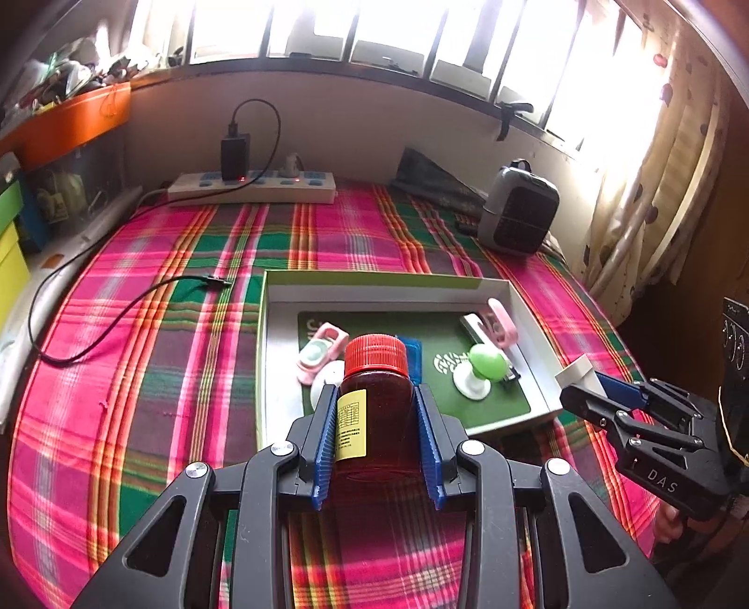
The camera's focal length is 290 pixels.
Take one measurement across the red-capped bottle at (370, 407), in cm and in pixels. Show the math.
True span ≈ 2.8 cm
Opposite edges: (338, 407), (414, 407)
Span in pixels = 414 - 338 = 76 px
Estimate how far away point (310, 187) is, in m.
0.37
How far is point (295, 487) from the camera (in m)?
0.07
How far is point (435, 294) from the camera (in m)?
0.27
